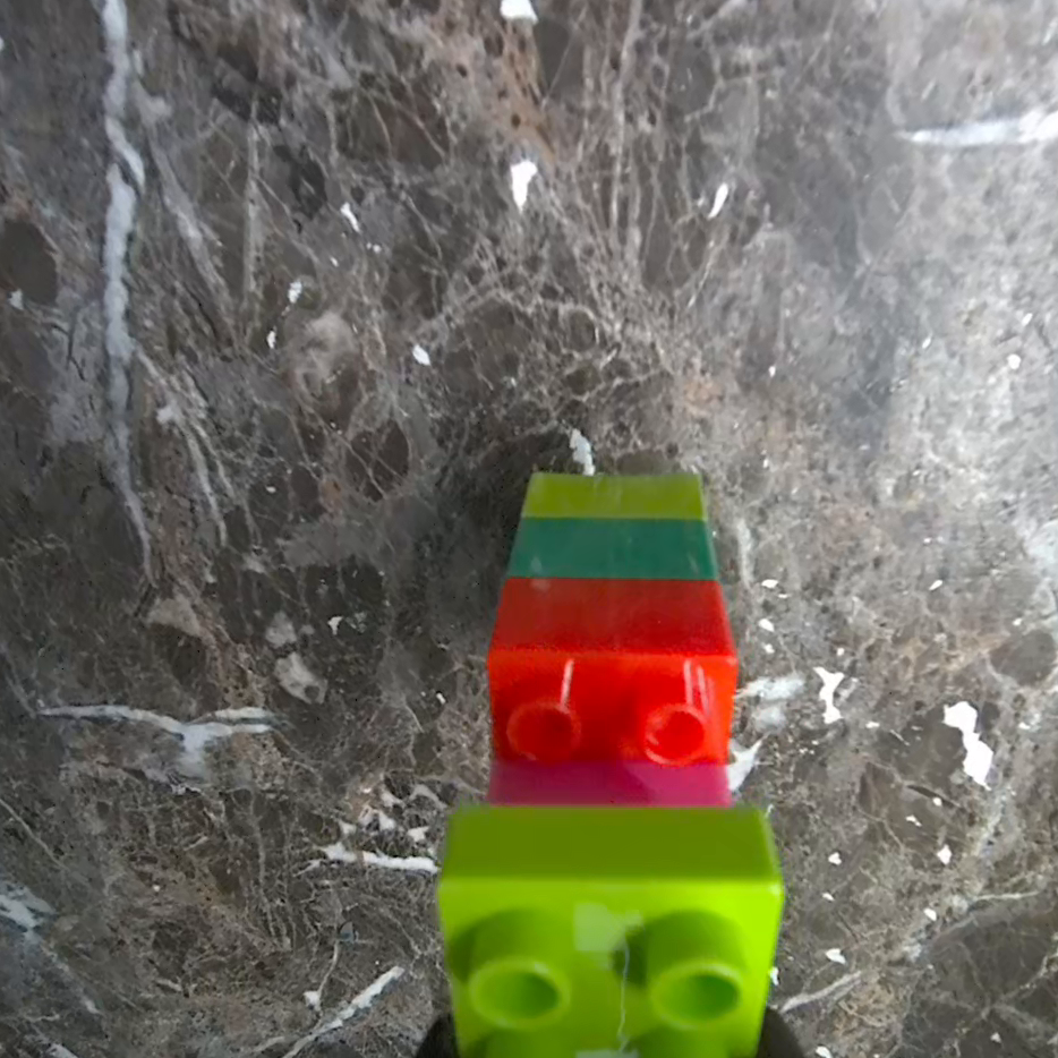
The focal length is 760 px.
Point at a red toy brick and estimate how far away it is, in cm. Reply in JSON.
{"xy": [611, 658], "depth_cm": 9.6}
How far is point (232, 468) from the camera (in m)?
0.189
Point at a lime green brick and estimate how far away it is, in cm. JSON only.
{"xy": [611, 913], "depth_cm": 7.2}
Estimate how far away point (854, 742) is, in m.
0.221
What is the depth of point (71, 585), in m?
0.208
